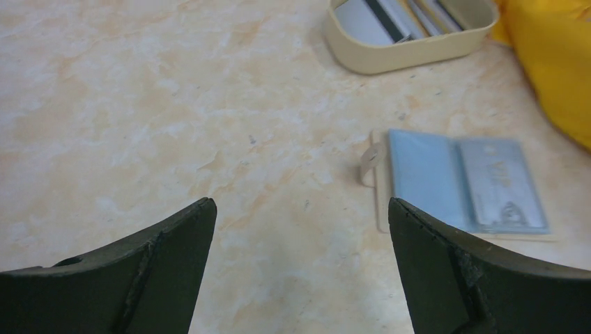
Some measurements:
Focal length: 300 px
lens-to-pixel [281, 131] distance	29.4 centimeters.
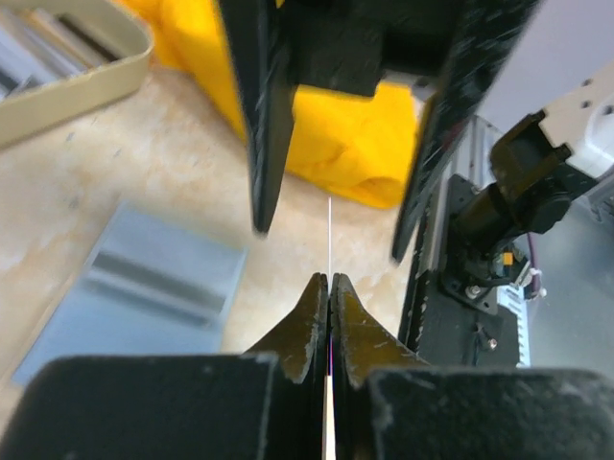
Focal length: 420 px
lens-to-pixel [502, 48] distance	12.6 centimeters.
